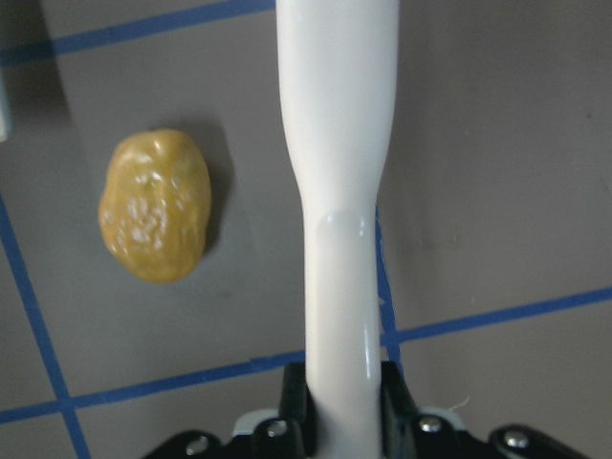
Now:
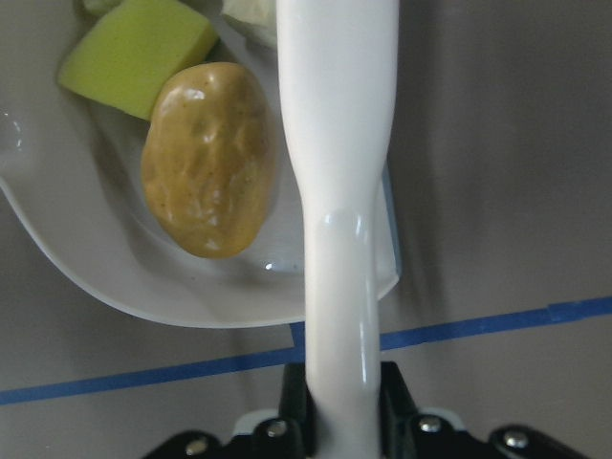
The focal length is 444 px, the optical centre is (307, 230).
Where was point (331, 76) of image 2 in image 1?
moved
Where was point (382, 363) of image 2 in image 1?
on the gripper
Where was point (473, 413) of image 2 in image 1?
hidden
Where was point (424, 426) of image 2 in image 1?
on the gripper
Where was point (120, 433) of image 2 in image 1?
out of view
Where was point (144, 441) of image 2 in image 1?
out of view
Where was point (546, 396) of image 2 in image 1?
hidden
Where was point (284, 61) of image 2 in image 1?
moved
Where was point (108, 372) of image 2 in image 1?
out of view
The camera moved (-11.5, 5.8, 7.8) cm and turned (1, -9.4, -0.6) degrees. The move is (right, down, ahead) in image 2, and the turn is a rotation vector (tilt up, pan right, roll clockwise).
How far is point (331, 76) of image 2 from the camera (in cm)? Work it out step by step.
Match in image 1: it moved, so can't triangulate
Depth by eye ≈ 14.4 cm
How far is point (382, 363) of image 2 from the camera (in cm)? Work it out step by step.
Match in image 1: it moves with the camera, so can't triangulate
Depth by eye ≈ 15.6 cm
